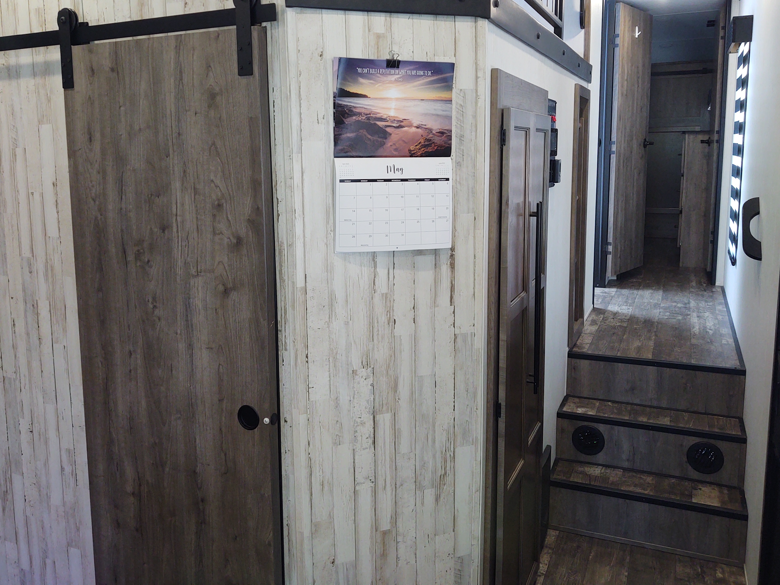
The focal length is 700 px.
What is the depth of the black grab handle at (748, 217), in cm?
261.1
